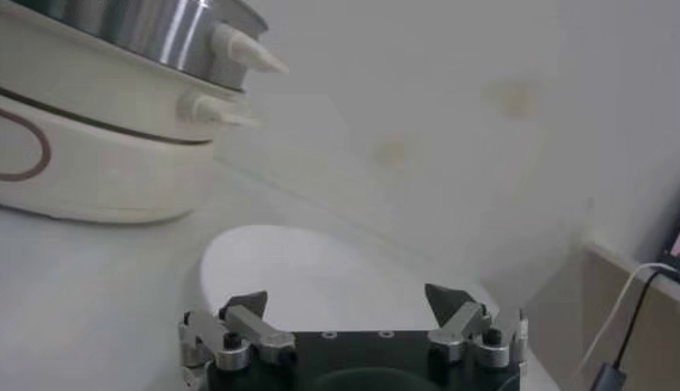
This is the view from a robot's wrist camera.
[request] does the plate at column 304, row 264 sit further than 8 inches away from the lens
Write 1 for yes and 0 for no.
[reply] 1
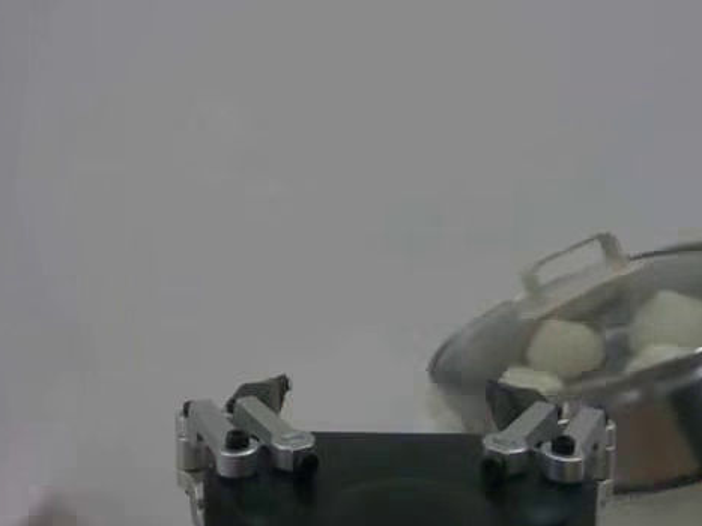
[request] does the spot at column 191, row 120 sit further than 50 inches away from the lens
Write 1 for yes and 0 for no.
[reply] 0
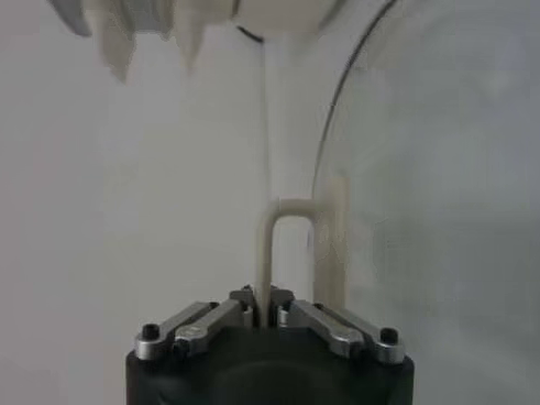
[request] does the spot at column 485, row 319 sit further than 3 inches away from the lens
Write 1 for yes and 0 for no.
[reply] 1
